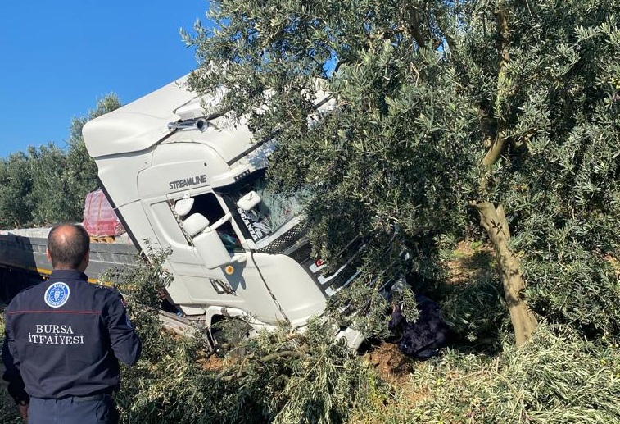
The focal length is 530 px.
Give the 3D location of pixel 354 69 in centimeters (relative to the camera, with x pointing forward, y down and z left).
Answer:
(349, -93, -29)

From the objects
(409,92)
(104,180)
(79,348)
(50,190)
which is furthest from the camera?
(50,190)

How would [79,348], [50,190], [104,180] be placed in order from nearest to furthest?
[79,348] < [104,180] < [50,190]

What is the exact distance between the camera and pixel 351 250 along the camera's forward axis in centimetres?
502

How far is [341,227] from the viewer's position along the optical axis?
15.2 feet

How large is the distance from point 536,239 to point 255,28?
8.81 feet

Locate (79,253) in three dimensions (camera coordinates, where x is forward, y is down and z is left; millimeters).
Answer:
(2910, 224, 1260)

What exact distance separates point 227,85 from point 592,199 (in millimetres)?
2918

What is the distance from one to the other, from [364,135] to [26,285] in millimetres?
10692

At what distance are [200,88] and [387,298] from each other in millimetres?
2601

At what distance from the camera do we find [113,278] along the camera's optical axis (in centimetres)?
632

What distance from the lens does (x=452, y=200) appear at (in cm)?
396

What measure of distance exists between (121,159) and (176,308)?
2.16 metres

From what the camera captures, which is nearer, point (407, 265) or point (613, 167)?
point (613, 167)

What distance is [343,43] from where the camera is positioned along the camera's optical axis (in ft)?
12.7

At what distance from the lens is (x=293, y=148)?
13.1 ft

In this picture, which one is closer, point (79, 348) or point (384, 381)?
point (79, 348)

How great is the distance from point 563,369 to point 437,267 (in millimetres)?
1540

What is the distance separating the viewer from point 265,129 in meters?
4.19

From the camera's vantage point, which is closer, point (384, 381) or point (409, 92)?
point (409, 92)

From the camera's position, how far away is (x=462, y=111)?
3.47 meters

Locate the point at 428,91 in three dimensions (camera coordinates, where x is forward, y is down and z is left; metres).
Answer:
(3.47, -0.79, -0.77)

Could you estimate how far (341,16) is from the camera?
385cm
